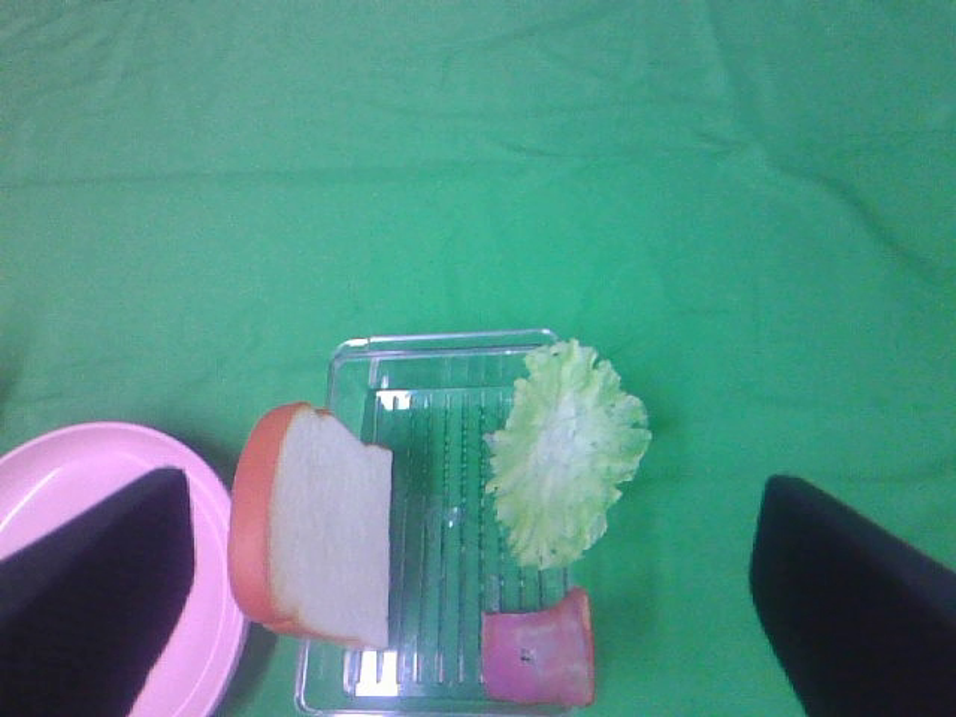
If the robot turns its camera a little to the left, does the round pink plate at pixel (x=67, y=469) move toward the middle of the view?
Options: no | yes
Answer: yes
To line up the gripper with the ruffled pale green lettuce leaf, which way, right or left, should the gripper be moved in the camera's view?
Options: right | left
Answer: right
